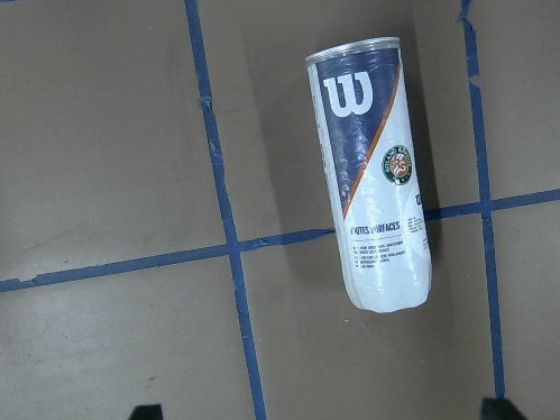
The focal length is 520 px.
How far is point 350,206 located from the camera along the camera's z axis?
41.2 centimetres

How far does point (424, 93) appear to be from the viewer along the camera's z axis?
1.529ft

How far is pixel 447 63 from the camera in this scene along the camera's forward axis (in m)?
0.464

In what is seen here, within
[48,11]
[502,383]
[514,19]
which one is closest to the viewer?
[48,11]

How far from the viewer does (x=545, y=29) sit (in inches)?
18.37

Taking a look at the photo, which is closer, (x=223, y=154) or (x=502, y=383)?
(x=223, y=154)

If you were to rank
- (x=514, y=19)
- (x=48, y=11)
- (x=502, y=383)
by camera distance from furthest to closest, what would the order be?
(x=502, y=383), (x=514, y=19), (x=48, y=11)

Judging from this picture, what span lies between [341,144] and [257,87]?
101 millimetres

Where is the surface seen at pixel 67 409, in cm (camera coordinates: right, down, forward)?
(-19.7, 18.5, 47.7)

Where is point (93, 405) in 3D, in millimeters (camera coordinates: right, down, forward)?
(-173, 182, 479)

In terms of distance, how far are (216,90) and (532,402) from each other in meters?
0.434

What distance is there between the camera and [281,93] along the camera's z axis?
1.496ft

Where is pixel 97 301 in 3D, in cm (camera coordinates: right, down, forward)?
(-16.5, 8.2, 46.6)

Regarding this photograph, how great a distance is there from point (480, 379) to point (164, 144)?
1.238 ft

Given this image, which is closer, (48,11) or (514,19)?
(48,11)

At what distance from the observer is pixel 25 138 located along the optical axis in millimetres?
443

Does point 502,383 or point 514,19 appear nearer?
point 514,19

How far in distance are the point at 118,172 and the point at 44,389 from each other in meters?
0.212

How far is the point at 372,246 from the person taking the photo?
1.341 ft

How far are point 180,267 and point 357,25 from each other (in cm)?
26.5

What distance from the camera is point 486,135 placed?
0.475 meters

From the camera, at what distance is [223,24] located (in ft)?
1.458

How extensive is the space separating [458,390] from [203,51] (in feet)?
1.312
